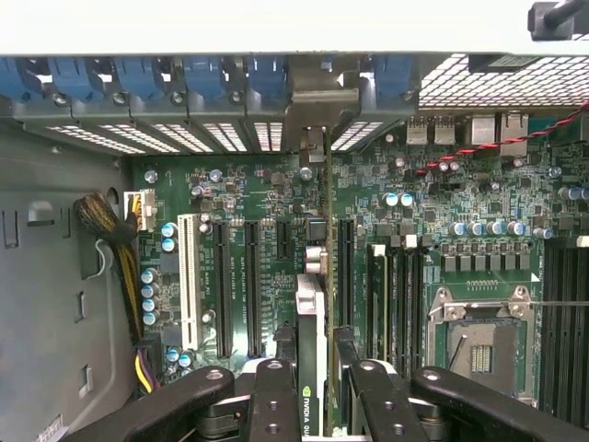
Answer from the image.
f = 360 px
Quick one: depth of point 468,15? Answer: 8.8 centimeters
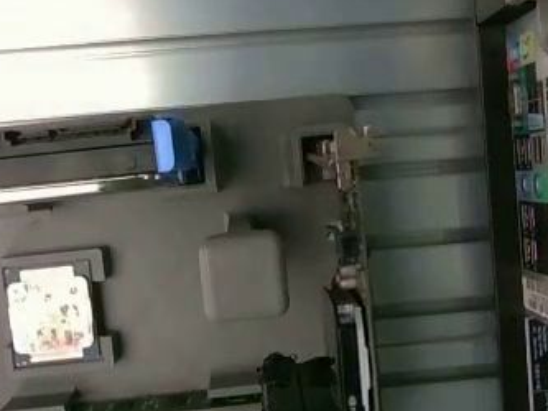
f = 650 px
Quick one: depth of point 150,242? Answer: 35.9 centimeters
